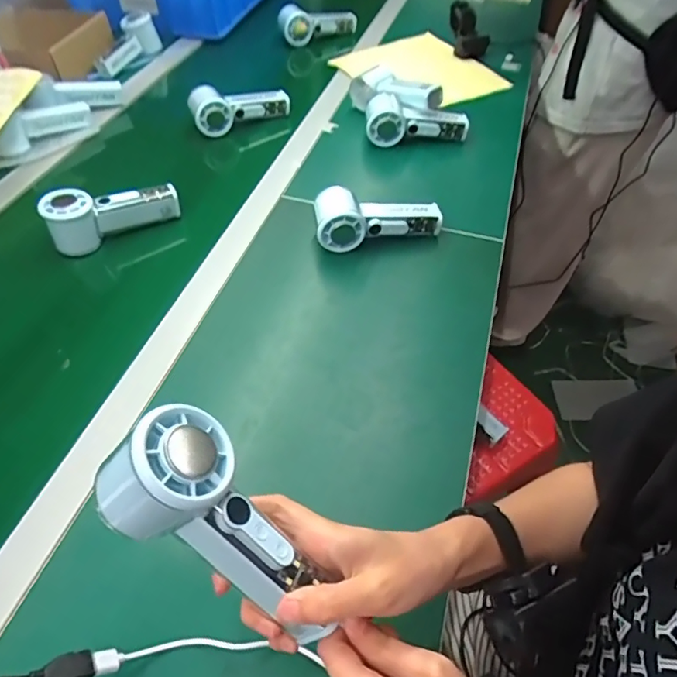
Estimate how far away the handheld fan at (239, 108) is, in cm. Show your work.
Edge pixels: (188, 107), (290, 107)
Physical size ≈ 15.8 cm
Size in the image = 290 − 188 = 102 px
Focal length ≈ 510 px
Distance = focal length × physical size ÷ size in the image = 510 × 15.8 ÷ 102 = 79.0 cm
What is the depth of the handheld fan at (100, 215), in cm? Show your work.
Edge pixels: (39, 215), (180, 208)
Physical size ≈ 17.4 cm
Size in the image = √((180 − 39)² + (215 − 208)²) = 141 px
Distance = focal length × physical size ÷ size in the image = 510 × 17.4 ÷ 141 = 62.9 cm
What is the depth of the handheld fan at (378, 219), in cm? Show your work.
Edge pixels: (315, 234), (441, 213)
Physical size ≈ 15.1 cm
Size in the image = √((441 − 315)² + (234 − 213)²) = 128 px
Distance = focal length × physical size ÷ size in the image = 510 × 15.1 ÷ 128 = 60.2 cm
